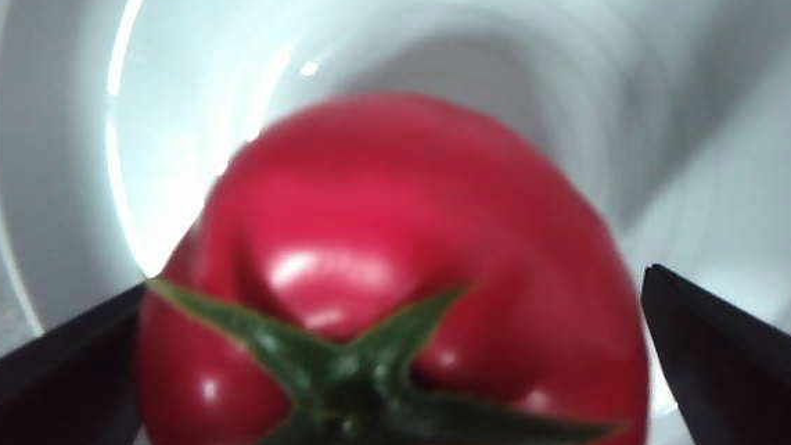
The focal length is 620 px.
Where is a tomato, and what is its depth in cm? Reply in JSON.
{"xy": [394, 221], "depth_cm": 7.4}
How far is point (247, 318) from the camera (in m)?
0.072
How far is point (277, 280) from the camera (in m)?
0.074
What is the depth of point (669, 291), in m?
0.110
